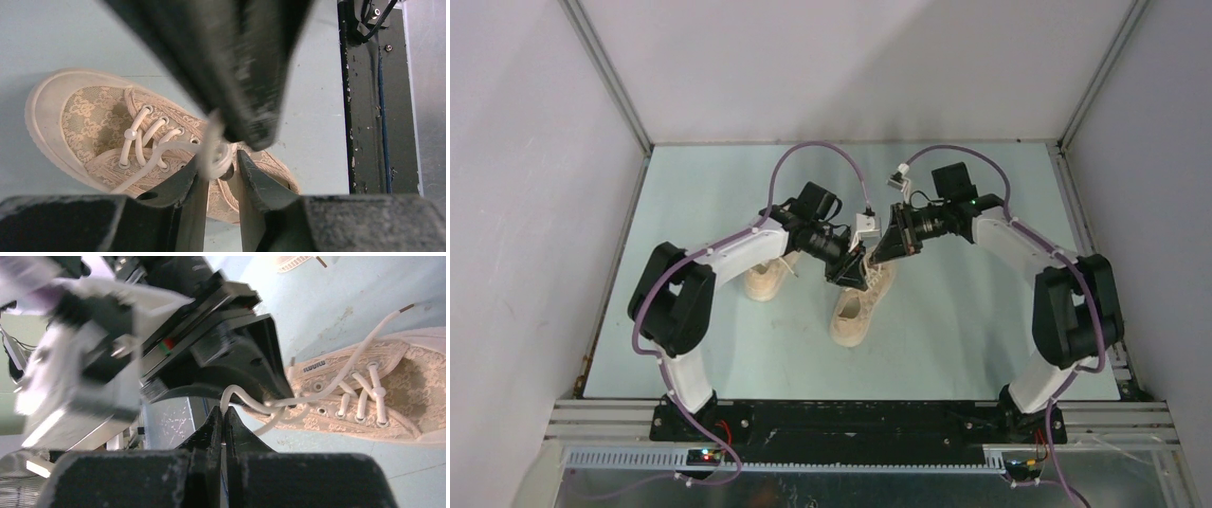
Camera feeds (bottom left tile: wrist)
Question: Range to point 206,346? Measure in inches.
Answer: approximately 4.3 in

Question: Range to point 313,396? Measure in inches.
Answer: approximately 7.8 in

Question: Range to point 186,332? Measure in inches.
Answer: approximately 4.5 in

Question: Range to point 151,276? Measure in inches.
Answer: approximately 5.0 in

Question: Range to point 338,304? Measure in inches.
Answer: approximately 10.5 in

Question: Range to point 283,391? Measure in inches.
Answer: approximately 7.1 in

